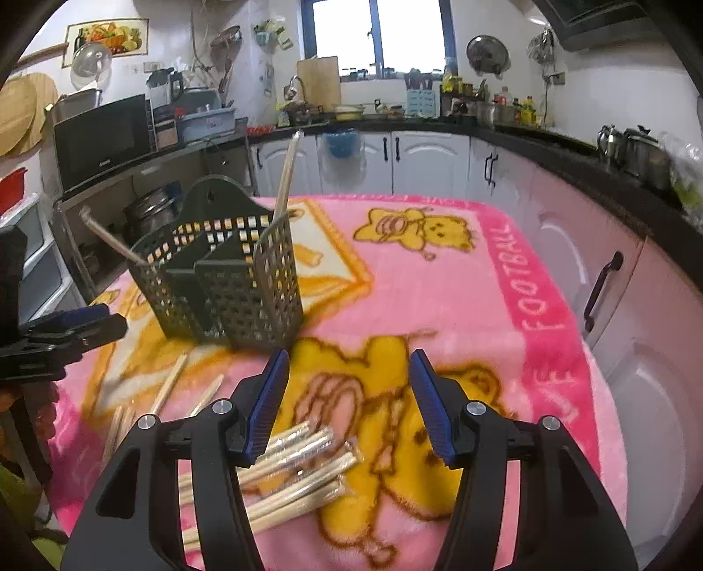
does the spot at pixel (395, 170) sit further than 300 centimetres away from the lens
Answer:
no
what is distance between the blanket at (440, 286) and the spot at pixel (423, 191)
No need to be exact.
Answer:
around 118 centimetres
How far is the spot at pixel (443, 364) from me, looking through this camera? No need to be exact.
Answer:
around 22 centimetres
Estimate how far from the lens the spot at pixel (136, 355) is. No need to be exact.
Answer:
around 25 centimetres
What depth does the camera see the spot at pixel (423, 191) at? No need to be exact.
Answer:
around 134 centimetres
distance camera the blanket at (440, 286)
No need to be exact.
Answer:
around 32 centimetres
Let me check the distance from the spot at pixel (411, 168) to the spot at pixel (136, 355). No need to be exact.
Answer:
around 138 centimetres
